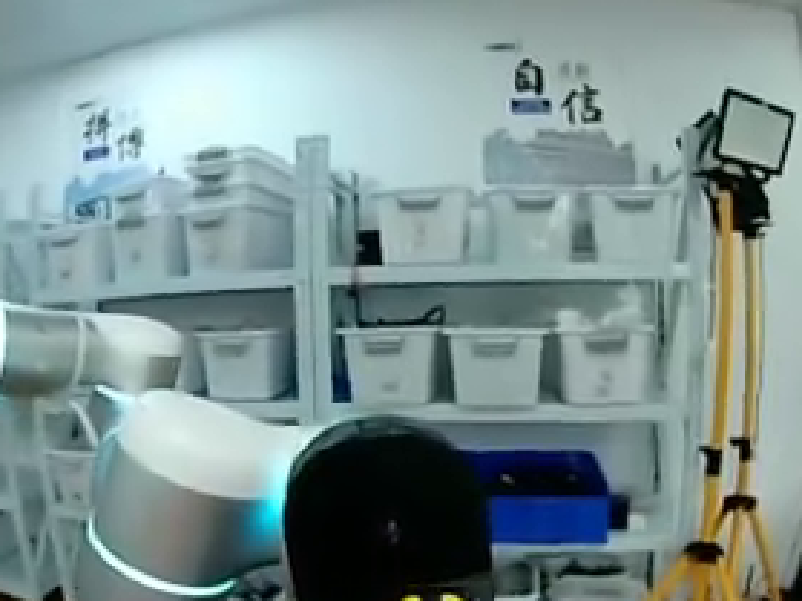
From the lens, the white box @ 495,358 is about 1.7 m away.
